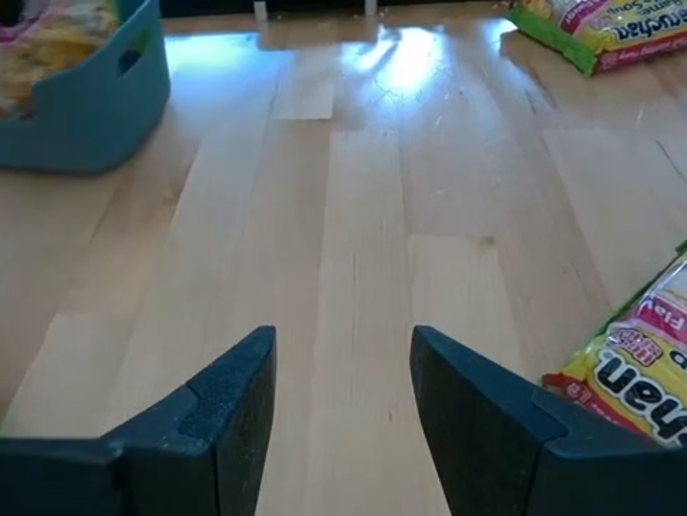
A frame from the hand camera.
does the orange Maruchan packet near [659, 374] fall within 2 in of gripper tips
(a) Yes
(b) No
b
